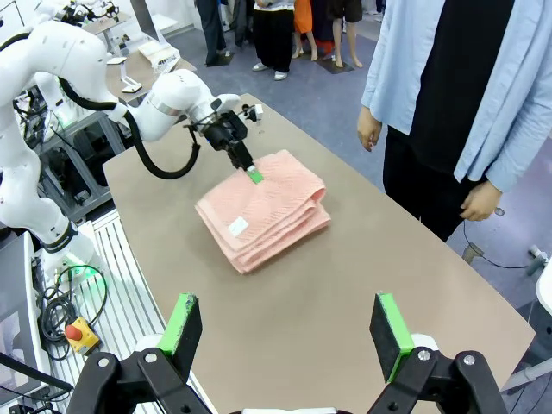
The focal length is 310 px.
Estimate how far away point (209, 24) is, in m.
3.15
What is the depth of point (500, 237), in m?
1.57
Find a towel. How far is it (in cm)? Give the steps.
Position in the image: (263, 211)
Endpoints: (214, 239), (317, 177)
Size in the image = √((317 − 214)² + (239 − 177)²) = 120 px
Physical size ≈ 25.8 cm
Distance from the camera = focal length × physical size ÷ size in the image = 310 × 25.8 ÷ 120 = 66.7 cm
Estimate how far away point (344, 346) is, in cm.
53.0
